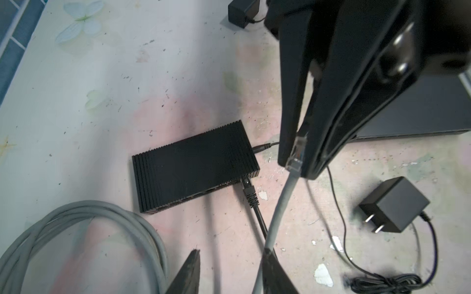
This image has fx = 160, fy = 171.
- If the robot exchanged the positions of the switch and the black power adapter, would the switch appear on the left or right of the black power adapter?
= right
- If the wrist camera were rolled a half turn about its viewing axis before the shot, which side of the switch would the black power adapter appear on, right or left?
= left
